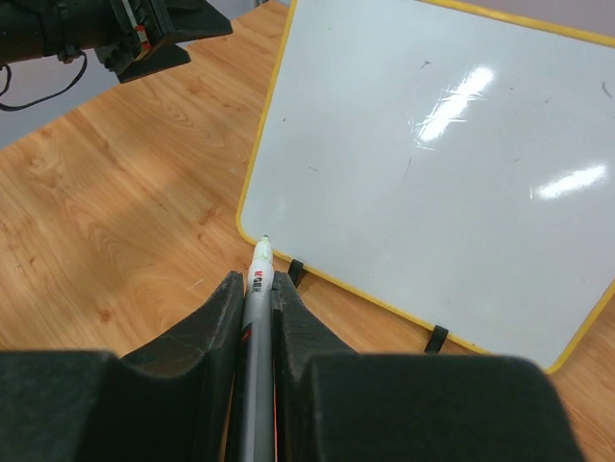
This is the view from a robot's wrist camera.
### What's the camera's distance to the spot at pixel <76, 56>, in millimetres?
323 mm

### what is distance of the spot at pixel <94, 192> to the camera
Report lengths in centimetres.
53.6 cm

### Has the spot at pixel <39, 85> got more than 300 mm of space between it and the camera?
yes

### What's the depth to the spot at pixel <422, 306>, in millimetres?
418 mm

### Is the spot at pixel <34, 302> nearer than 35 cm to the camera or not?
no

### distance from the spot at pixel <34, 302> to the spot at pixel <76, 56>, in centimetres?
28.6 cm

